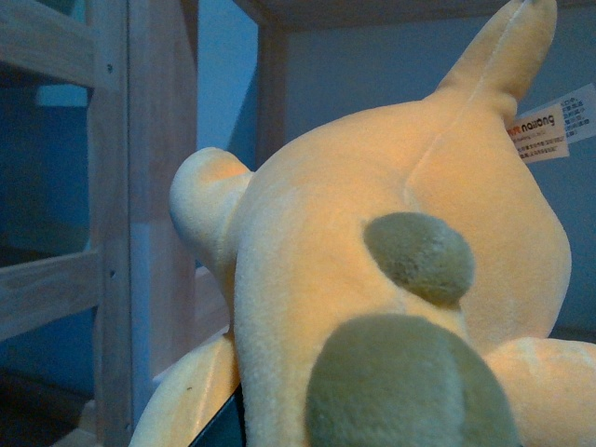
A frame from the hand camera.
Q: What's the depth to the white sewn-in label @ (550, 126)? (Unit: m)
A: around 0.16 m
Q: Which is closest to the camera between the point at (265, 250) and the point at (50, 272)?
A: the point at (265, 250)
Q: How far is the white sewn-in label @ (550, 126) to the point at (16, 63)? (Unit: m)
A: around 0.54 m
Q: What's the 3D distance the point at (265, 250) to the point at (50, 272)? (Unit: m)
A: around 0.55 m
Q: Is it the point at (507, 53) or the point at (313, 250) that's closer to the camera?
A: the point at (313, 250)
